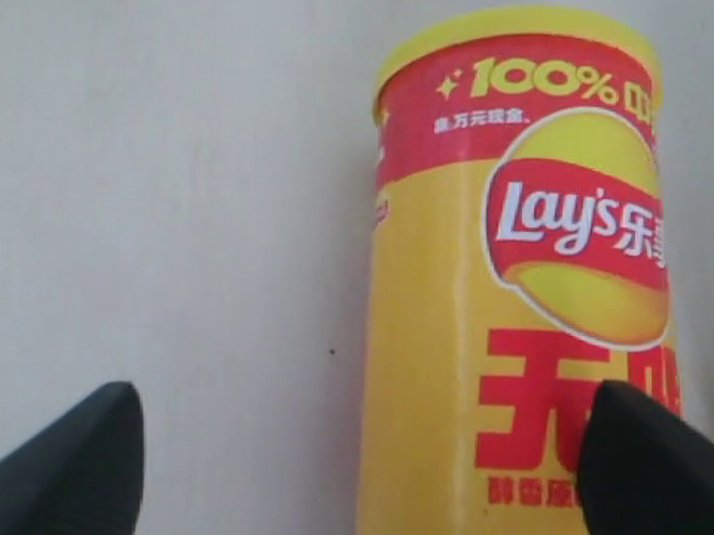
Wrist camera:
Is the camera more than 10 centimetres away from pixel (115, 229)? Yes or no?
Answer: yes
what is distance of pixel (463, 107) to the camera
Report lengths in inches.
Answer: 5.5 inches
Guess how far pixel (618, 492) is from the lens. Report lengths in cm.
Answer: 10.2 centimetres
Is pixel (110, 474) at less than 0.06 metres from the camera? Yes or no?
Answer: no
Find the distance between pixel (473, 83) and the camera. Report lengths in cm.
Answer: 13.9 centimetres
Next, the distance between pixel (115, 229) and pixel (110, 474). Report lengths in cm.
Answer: 9.4 centimetres
